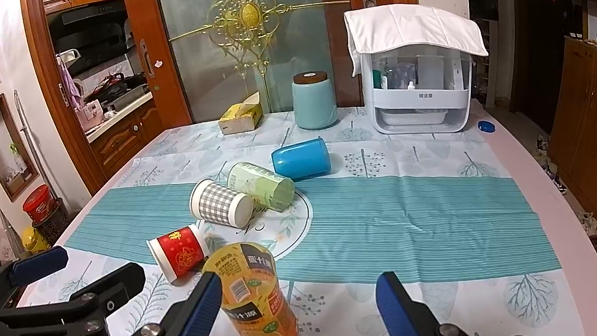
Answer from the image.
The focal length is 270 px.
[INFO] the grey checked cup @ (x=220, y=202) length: 10.9 cm
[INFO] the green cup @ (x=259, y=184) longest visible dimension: 12.0 cm
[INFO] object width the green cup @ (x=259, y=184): 5.3 cm
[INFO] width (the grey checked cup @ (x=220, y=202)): 6.0 cm
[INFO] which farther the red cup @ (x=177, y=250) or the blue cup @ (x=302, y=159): the blue cup
